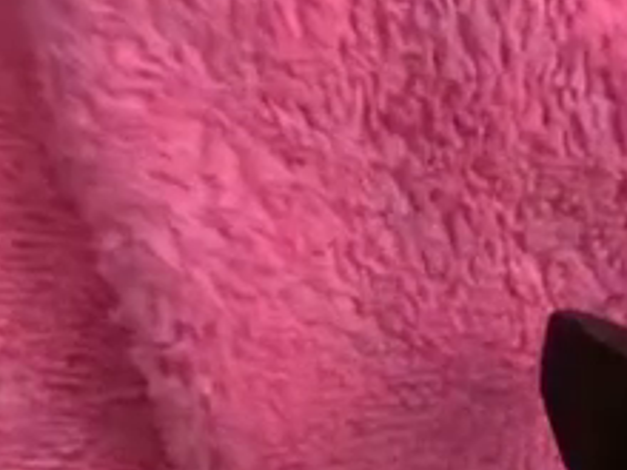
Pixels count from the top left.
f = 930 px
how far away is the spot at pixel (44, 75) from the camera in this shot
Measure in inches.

approximately 4.6 inches

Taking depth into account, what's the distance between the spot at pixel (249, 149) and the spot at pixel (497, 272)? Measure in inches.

approximately 1.4 inches

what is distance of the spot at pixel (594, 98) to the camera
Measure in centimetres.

approximately 12.1 centimetres

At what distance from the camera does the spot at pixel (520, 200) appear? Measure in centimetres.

approximately 12.4 centimetres

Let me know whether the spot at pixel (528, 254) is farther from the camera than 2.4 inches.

yes

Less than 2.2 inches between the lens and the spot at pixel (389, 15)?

no

